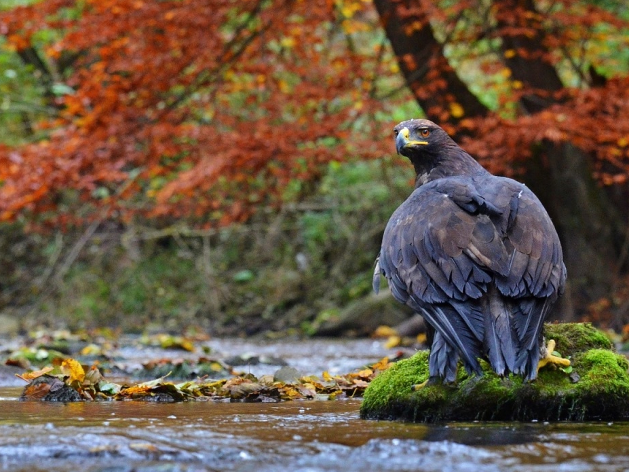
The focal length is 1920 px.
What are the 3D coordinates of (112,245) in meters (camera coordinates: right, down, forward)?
(-3.47, 0.16, 32.93)

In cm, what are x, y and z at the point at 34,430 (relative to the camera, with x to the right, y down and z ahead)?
(-99, 69, 681)

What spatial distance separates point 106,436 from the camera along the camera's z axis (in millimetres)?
6540

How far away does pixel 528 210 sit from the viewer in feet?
26.9

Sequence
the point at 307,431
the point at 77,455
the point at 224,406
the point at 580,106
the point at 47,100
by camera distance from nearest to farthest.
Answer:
1. the point at 77,455
2. the point at 307,431
3. the point at 224,406
4. the point at 580,106
5. the point at 47,100

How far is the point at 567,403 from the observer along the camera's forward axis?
26.0ft

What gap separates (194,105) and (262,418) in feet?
57.8

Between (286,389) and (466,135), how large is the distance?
12827 mm

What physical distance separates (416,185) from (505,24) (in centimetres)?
1236

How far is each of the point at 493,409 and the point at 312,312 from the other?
70.3 feet

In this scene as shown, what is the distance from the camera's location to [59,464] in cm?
587

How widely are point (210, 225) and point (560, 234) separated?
838cm

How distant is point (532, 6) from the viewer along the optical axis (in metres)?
22.8

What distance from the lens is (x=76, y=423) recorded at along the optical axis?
747cm

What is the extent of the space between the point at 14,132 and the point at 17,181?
15528 millimetres

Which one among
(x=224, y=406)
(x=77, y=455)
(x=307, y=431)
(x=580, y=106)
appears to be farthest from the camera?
(x=580, y=106)

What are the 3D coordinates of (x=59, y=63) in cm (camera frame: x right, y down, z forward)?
(-476, -322, 3589)

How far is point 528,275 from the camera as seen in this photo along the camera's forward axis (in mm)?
7631

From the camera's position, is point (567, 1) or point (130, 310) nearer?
point (567, 1)

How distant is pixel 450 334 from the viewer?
7.48m

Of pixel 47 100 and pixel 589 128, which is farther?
pixel 47 100

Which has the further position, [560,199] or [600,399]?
[560,199]

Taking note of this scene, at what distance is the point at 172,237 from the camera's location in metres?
33.9
